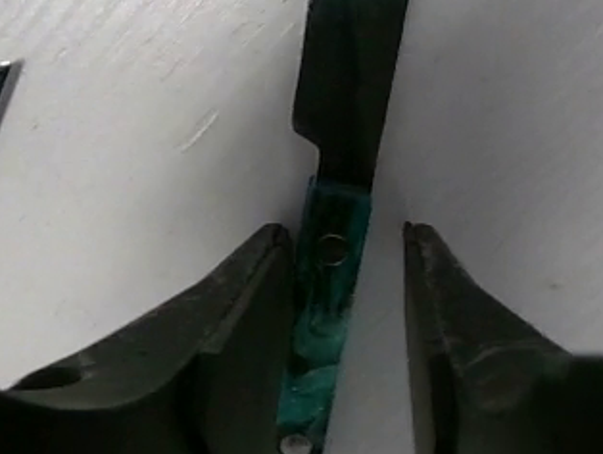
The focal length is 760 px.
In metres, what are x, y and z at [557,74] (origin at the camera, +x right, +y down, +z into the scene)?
(0.048, -0.029, 0.137)

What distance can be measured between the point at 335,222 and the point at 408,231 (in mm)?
18

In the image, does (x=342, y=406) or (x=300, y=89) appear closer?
(x=300, y=89)

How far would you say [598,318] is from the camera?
0.520 ft

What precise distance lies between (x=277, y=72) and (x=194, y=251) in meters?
0.040

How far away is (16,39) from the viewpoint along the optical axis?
136 millimetres

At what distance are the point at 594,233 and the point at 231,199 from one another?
0.242 ft

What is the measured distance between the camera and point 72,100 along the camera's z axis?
0.460 feet

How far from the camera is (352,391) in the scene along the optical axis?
0.167 meters

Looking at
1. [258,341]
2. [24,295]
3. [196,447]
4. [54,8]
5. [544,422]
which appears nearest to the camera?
[544,422]

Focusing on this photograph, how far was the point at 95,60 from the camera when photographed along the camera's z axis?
13.7cm

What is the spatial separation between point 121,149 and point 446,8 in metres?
0.066

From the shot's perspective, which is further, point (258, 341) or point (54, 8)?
point (54, 8)

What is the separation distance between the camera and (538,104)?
139 mm

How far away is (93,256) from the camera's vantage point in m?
0.153

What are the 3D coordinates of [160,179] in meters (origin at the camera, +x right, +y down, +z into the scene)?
(-0.027, -0.009, 0.146)

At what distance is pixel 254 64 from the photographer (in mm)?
137

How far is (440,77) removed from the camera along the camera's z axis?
13.7 centimetres

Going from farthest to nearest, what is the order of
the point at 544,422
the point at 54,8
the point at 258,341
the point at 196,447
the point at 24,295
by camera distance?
the point at 24,295 → the point at 54,8 → the point at 258,341 → the point at 196,447 → the point at 544,422

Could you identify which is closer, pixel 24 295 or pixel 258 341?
pixel 258 341

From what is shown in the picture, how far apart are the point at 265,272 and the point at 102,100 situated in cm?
4.9

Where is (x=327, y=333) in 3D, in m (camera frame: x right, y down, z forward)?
(0.006, 0.022, 0.160)
